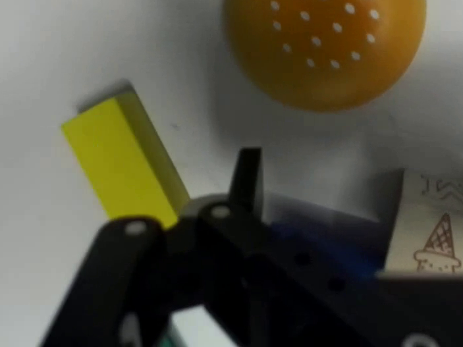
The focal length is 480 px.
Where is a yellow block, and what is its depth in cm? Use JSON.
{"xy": [126, 163], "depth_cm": 18.4}
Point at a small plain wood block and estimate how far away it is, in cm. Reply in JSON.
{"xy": [438, 232], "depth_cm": 14.3}
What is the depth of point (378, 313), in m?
0.076
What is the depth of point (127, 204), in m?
0.188
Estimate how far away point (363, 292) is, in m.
0.082
